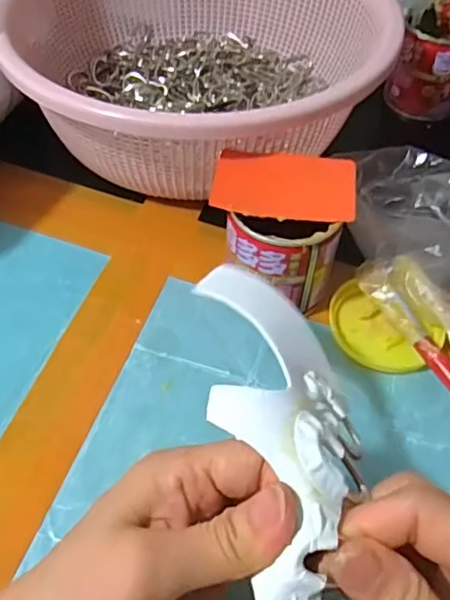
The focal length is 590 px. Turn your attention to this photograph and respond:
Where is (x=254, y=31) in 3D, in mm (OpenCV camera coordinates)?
(27, -242, 527)

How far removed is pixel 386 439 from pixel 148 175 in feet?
0.78

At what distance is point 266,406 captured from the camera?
0.22 m

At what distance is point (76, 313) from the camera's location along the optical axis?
1.196ft

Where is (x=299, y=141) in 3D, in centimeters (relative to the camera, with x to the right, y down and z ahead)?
(5.6, -12.0, 44.8)

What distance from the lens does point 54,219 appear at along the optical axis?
0.42m

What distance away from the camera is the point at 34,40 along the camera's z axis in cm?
44.3

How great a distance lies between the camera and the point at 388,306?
0.36m

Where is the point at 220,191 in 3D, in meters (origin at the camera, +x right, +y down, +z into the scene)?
(-0.003, -0.061, 0.329)

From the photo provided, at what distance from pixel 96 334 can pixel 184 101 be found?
0.23m

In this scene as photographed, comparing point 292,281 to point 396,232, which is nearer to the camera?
point 292,281

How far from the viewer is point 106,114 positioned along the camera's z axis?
351 mm

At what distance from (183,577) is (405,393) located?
192 mm

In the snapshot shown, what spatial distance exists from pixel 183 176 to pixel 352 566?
29.5 centimetres

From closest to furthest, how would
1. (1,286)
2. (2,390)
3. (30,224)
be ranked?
(2,390), (1,286), (30,224)

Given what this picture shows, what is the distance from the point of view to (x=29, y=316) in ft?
1.18

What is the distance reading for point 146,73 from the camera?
48.9 centimetres

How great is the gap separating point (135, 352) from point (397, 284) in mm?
162

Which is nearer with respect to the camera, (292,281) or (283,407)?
(283,407)

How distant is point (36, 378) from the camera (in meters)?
0.34

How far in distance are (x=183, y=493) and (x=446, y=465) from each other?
161 millimetres

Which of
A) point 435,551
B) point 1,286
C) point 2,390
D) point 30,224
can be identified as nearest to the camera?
point 435,551

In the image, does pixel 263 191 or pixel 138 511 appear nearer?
pixel 138 511
